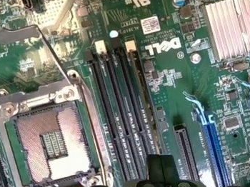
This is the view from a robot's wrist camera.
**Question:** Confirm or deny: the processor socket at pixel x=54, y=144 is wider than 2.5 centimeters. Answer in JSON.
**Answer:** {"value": true}

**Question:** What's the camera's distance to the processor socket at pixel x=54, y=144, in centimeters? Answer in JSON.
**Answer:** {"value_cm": 21.7}

